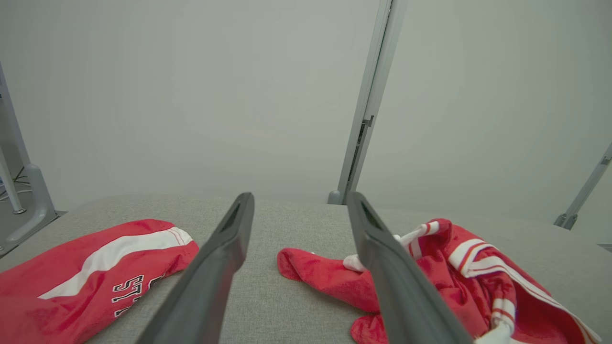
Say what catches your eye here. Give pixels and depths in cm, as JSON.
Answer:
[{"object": "red garment", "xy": [86, 272], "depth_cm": 22.6}]

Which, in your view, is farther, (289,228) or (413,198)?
(413,198)

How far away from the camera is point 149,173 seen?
2.376ft

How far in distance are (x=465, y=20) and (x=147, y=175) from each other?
102.8cm

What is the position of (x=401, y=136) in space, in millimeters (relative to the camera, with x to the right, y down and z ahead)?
(300, -150, 748)

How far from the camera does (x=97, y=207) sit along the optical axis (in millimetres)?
376

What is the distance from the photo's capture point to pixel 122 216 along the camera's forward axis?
1.144 ft

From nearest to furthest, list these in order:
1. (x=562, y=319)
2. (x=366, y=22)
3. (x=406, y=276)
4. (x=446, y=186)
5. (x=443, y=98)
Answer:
1. (x=406, y=276)
2. (x=562, y=319)
3. (x=366, y=22)
4. (x=443, y=98)
5. (x=446, y=186)

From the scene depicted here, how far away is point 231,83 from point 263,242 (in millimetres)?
495

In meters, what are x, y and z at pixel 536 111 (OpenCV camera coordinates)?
(0.763, -0.242, 0.750)

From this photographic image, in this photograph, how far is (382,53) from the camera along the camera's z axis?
2.095 feet

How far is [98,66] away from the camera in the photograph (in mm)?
583

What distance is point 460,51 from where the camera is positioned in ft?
2.132

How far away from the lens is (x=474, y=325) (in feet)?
0.622

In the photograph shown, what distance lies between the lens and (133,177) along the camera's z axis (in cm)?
72.5

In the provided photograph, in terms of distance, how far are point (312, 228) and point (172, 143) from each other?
0.552 meters

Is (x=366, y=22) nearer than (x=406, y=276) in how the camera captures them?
No

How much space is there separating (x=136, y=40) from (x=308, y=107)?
1.536 ft
